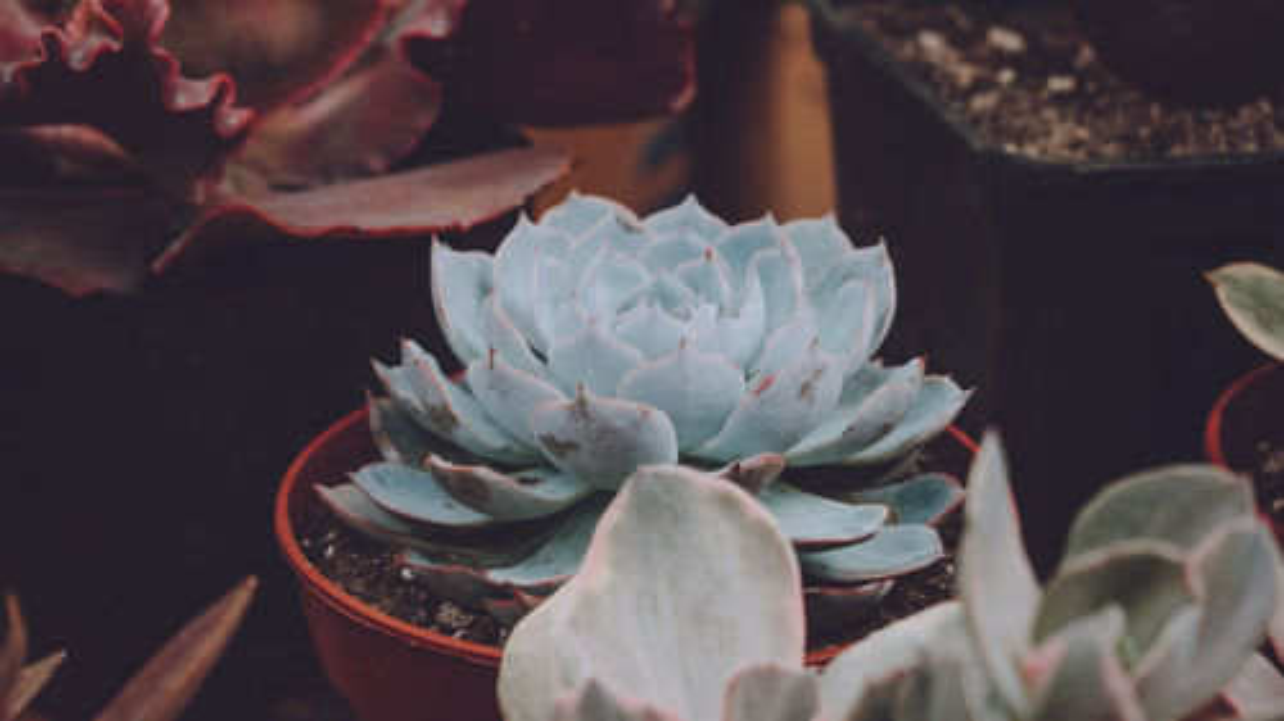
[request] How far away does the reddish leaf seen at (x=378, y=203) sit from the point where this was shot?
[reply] About 0.455 metres
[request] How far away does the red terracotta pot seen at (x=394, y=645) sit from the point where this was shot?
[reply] About 0.351 metres
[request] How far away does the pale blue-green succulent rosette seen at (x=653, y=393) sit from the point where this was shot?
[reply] About 0.346 metres
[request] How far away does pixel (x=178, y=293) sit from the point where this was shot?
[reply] About 0.444 metres
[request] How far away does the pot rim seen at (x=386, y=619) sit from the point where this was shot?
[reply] About 0.351 metres
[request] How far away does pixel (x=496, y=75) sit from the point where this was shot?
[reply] About 0.505 metres
